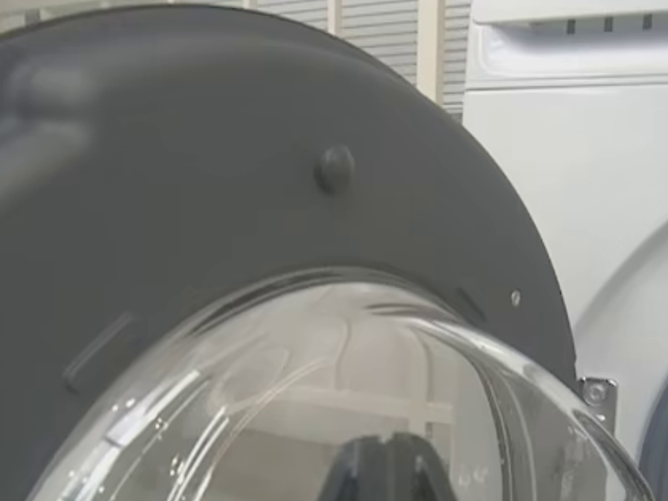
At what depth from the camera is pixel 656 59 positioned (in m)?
0.472

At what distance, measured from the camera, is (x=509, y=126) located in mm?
528

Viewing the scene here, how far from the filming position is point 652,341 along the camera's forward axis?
1.597 ft

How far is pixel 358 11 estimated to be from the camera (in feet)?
4.482

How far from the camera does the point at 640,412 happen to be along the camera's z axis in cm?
48.8

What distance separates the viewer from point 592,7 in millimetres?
494
